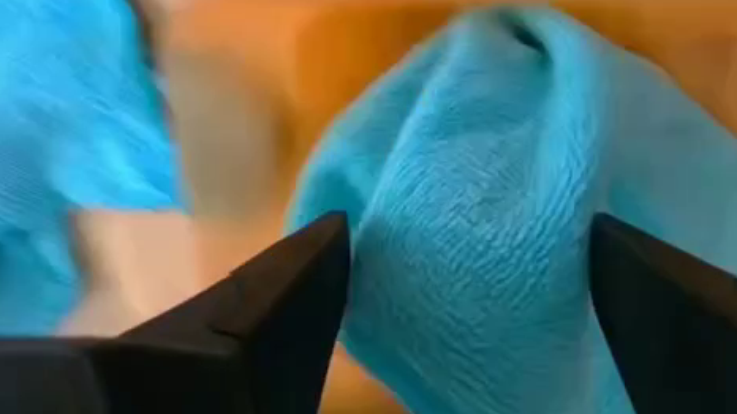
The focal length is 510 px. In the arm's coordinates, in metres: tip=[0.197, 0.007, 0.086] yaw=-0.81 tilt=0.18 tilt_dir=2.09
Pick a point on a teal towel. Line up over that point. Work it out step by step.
Teal towel: at (486, 225)
Spot straight below the gripper: (473, 239)
Gap right in the picture ≈ 0.003 m
Gap up in the picture ≈ 0.004 m
Picture right, in the arm's axes = (cos(yaw), sin(yaw)) = (cos(-0.81), sin(-0.81)) = (0.689, -0.724)
Picture up, in the arm's axes = (-sin(yaw), cos(yaw)) = (0.724, 0.689)
Move = gap right × picture right + gap up × picture up = 0.003 × (0.689, -0.724) + 0.004 × (0.724, 0.689) = (0.005, 0.001) m
Goal = tip + move = (0.197, 0.007) + (0.005, 0.001) = (0.202, 0.008) m
Distance to move = √(0.005² + 0.001²) = 0.005 m
Already lined up (within 0.02 m)? 0.005 < 0.02, so yes
